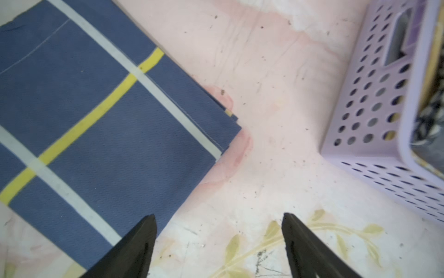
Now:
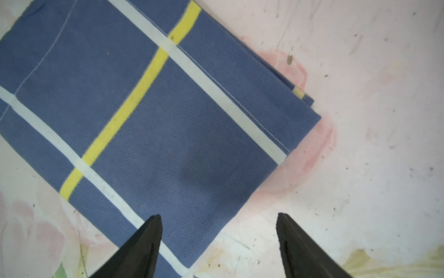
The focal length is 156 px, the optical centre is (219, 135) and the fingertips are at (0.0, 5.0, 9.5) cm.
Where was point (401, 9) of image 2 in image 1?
[278, 73]
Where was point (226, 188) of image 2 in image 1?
[178, 180]
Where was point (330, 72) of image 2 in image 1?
[246, 101]
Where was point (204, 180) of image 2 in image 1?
[160, 174]
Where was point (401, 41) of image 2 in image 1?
[280, 89]
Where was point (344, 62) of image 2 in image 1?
[253, 97]
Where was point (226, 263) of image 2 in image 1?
[177, 252]
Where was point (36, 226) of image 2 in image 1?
out of view
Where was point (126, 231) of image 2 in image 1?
[78, 229]
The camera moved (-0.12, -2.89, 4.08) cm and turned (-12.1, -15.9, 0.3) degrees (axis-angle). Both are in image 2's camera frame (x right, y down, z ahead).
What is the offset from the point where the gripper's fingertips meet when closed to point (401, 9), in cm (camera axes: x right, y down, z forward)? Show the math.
In image 1: (278, 73)
Lens distortion: small
Without the rotation = (278, 73) rotated by (12.1, 15.9, -0.3) degrees = (347, 14)
Parallax in x = 347 - 401 = -54 px
Pixels from centre = 347 - 219 = 128 px
Depth = (focal length × move right - pixels from centre × move ahead) / parallax = (156 × (-0.12) - 128 × 4.08) / (-54) = (-18.72 - 522.24) / (-54) = -540.96 / (-54) = 10.0 cm
Right of the camera ≈ 11.7 cm
Down from the camera ≈ -7.6 cm
Offset = (right, down, depth) - fingertips = (11.7, -7.6, 10.0) - (0.0, 5.0, 9.5) = (11.7, -12.6, 0.5) cm
Between the fingers? no
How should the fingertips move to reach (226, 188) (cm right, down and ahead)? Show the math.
In image 1: (178, 180)
Lens distortion: small
Without the rotation = (178, 180) rotated by (12.1, 15.9, -0.3) degrees = (223, 145)
Parallax in y = 145 - 188 = -43 px
Pixels from centre = 145 - 135 = 10 px
Depth = (focal length × move down - pixels from centre × move ahead) / parallax = (156 × (-2.89) - 10 × 4.08) / (-43) = (-450.84 - 40.8) / (-43) = -491.64 / (-43) = 11.4 cm
Right of the camera ≈ 0.5 cm
Down from the camera ≈ 3.6 cm
Offset = (right, down, depth) - fingertips = (0.5, 3.6, 11.4) - (0.0, 5.0, 9.5) = (0.5, -1.4, 1.9) cm
Between the fingers? no
